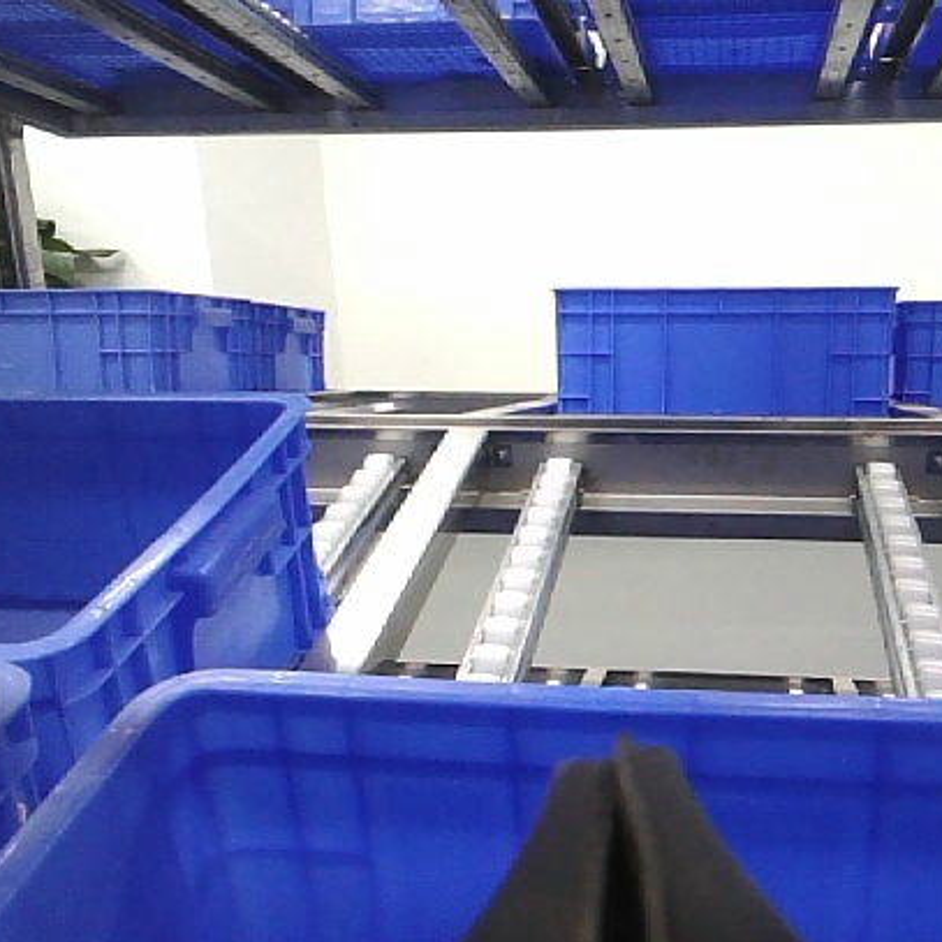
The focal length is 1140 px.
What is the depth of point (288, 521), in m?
0.716
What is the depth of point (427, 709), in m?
0.440
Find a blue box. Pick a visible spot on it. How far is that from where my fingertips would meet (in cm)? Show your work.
Where the fingertips would meet: pixel (623, 842), depth ≈ 11.7 cm
Blue box: pixel (711, 352), depth ≈ 145.7 cm
Ahead = object depth − fingertip depth = 145.7 − 11.7 = 134.0 cm
Right of the fingertips ≈ 14.7 cm
Down from the fingertips ≈ -25.7 cm
Straight-line distance = √(ahead² + right² + down²) = √(134.0² + 14.7² + (-25.7)²) = 137.2 cm
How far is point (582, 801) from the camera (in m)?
0.101
